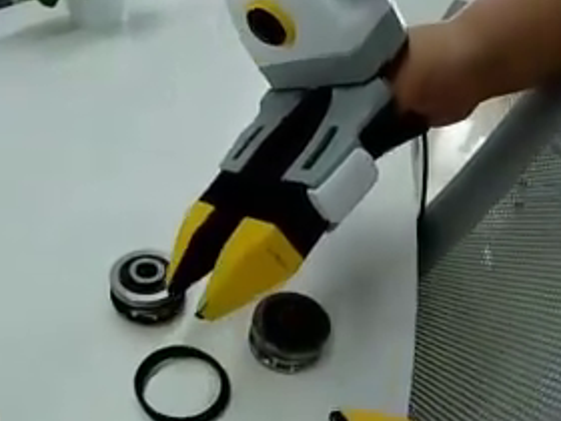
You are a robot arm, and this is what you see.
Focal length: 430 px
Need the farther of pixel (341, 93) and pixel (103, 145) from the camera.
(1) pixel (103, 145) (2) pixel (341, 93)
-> (1)
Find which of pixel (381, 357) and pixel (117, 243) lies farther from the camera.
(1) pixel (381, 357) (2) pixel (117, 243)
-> (2)
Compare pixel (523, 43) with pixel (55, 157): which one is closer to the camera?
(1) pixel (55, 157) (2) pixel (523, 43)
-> (2)
